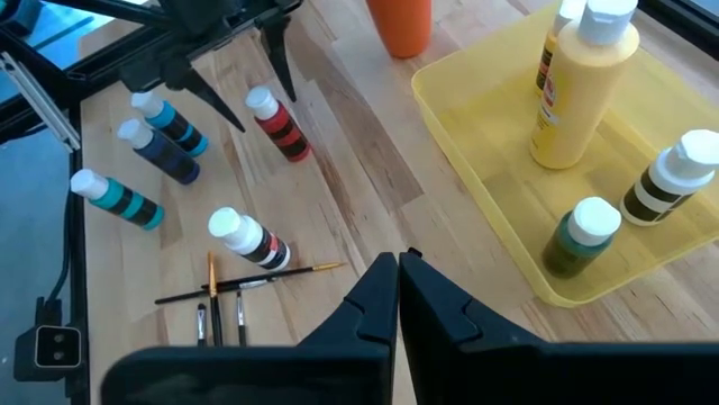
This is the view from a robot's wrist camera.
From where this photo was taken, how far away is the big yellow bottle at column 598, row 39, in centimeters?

23.2 centimeters

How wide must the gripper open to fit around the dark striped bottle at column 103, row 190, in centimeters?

3.2 centimeters

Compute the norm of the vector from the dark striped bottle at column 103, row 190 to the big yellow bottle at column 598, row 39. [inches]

18.1 inches

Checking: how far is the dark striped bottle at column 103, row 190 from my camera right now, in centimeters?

38.1 centimeters

